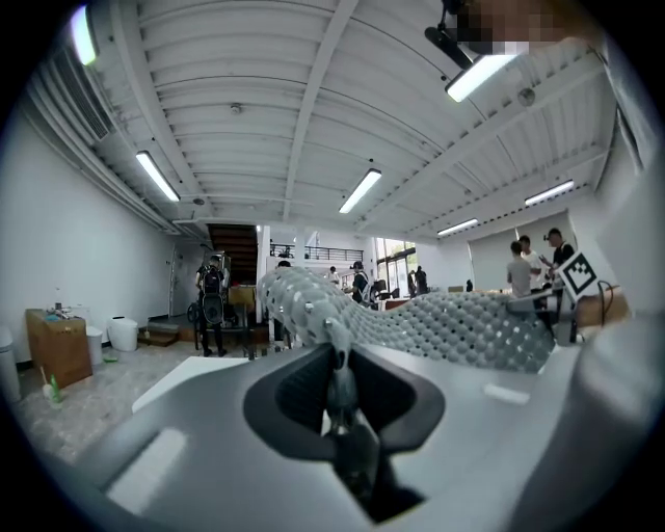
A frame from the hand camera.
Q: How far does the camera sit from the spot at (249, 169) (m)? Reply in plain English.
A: Along the camera's viewing axis, the spot at (249, 169) is 1.97 metres out.
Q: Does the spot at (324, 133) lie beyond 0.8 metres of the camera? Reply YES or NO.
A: YES.
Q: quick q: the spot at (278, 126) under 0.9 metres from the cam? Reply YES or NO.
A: NO.
